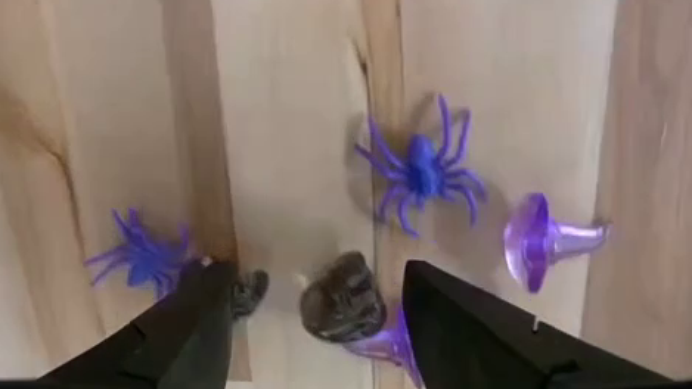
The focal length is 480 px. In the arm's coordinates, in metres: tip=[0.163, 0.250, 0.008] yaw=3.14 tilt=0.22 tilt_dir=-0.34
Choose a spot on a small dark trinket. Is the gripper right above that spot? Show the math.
Small dark trinket: at (341, 301)
Going straight down, the gripper lands at: (334, 253)
Gap right in the picture ≈ 0.002 m
Gap up in the picture ≈ -0.012 m
Picture right, in the arm's axes = (cos(yaw), sin(yaw)) = (cos(3.14), sin(3.14)) = (-1.000, 0.002)
Picture up, in the arm's axes = (-sin(yaw), cos(yaw)) = (-0.002, -1.000)
Move = gap right · picture right + gap up · picture up = 0.002 · (-1.000, 0.002) + (-0.012) · (-0.002, -1.000) = (-0.002, 0.012) m
Goal = tip + move = (0.163, 0.250) + (-0.002, 0.012) = (0.161, 0.262) m
Distance to move = √((-0.002)² + 0.012²) = 0.012 m
Lined up (within 0.02 m)? 0.012 < 0.02, so yes
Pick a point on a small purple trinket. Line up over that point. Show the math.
Small purple trinket: at (545, 240)
Going straight down, the gripper lands at: (334, 253)
Gap right in the picture ≈ 0.049 m
Gap up in the picture ≈ 0.008 m
Picture right, in the arm's axes = (cos(yaw), sin(yaw)) = (cos(3.14), sin(3.14)) = (-1.000, 0.002)
Picture up, in the arm's axes = (-sin(yaw), cos(yaw)) = (-0.002, -1.000)
Move = gap right · picture right + gap up · picture up = 0.049 · (-1.000, 0.002) + 0.008 · (-0.002, -1.000) = (-0.049, -0.008) m
Goal = tip + move = (0.163, 0.250) + (-0.049, -0.008) = (0.114, 0.242) m
Distance to move = √((-0.049)² + (-0.008)²) = 0.050 m
Lined up already (within 0.02 m)? 0.050 ≥ 0.02, so no
